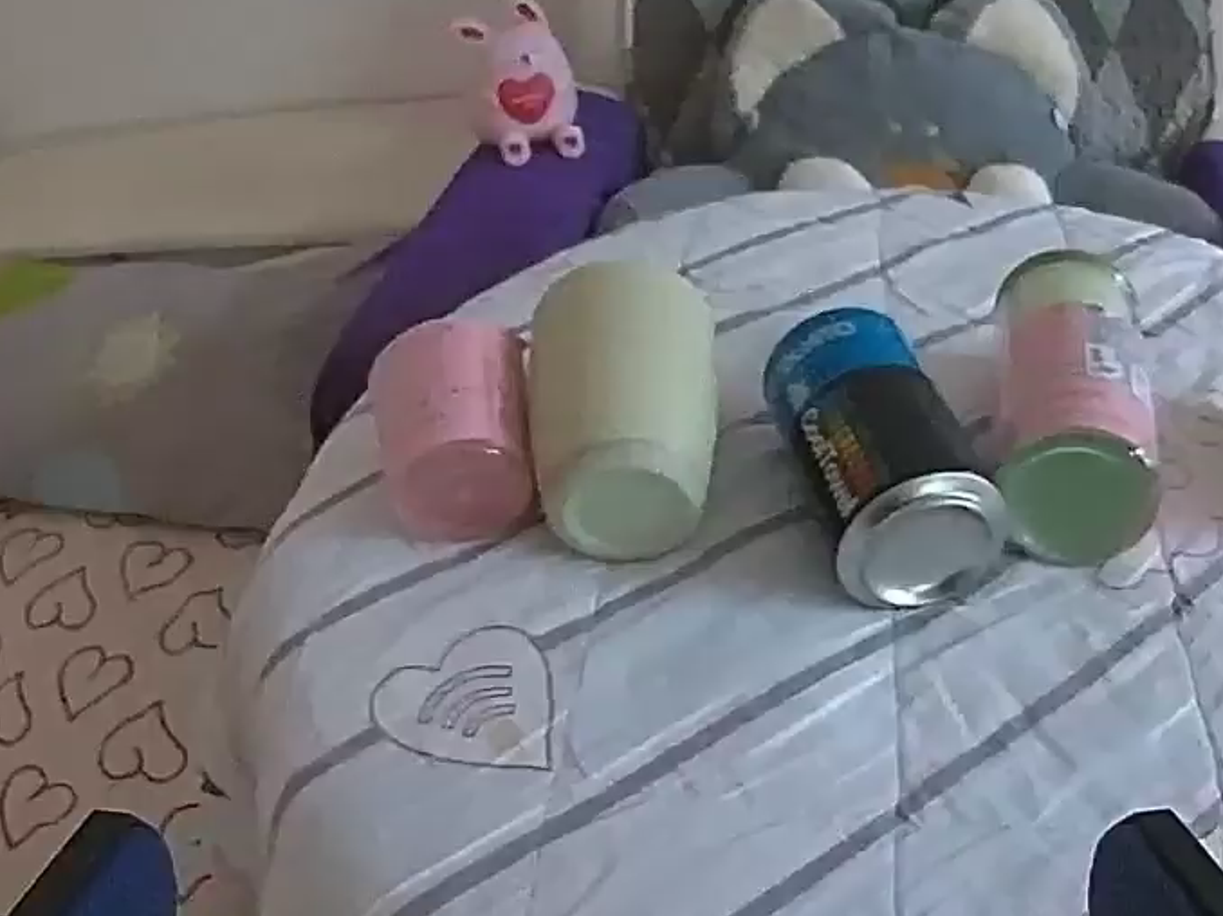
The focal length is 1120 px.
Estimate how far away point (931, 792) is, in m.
0.33
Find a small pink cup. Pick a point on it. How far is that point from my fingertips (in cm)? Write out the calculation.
Where the fingertips would meet: at (621, 794), depth ≈ 13.1 cm
Small pink cup: at (446, 419), depth ≈ 41.6 cm
Forward = object depth - fingertip depth = 41.6 - 13.1 = 28.5 cm
Right of the fingertips ≈ -6.6 cm
Down from the fingertips ≈ -6.7 cm
Total distance = √(forward² + right² + down²) = √(28.5² + (-6.6)² + (-6.7)²) = 30.0 cm
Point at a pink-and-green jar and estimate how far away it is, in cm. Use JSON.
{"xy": [1074, 406], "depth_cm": 37.6}
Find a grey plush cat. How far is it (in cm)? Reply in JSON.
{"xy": [899, 100], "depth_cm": 101.6}
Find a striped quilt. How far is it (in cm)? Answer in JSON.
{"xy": [834, 848], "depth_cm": 31.9}
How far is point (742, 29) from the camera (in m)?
1.09
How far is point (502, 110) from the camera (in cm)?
104.5
